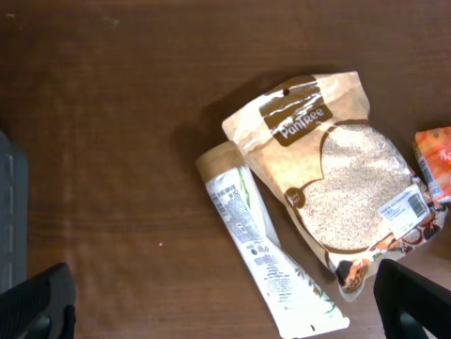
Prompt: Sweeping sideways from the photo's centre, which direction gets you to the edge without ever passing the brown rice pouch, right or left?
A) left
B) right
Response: A)

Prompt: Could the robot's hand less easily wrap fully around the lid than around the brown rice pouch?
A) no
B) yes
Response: A)

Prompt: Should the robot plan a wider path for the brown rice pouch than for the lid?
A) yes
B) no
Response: A)

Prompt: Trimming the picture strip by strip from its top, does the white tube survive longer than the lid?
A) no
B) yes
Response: B)

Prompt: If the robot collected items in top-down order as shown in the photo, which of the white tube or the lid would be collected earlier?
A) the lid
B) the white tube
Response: A)

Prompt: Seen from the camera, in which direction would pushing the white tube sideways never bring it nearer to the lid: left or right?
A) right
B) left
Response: A)

